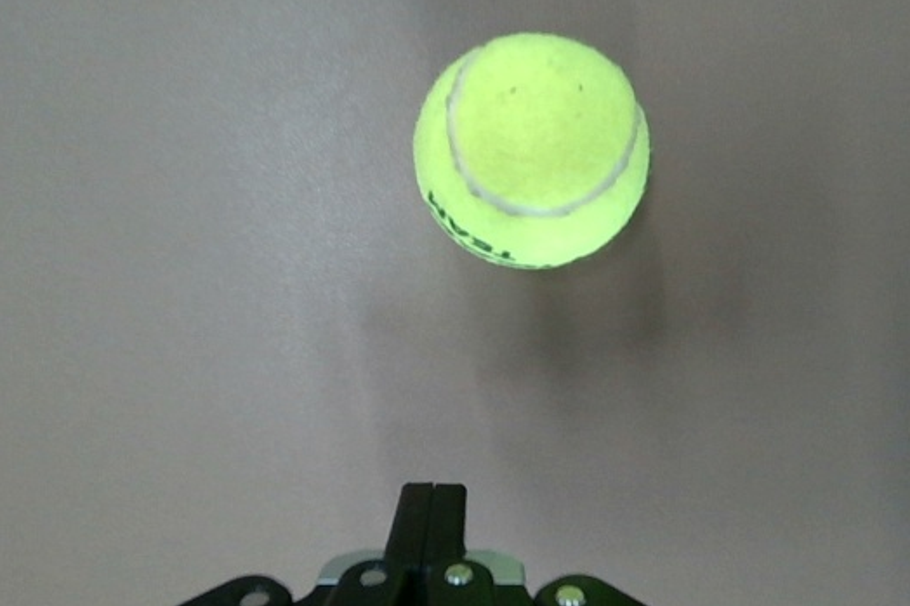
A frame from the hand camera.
1. Planning a pinch grasp: is the yellow-green tennis ball at [532, 138] narrower than the 0.03 metres finger gap?
No
2. I'd like the distance from the camera to the yellow-green tennis ball at [532, 138].
Looks like 0.144 metres.
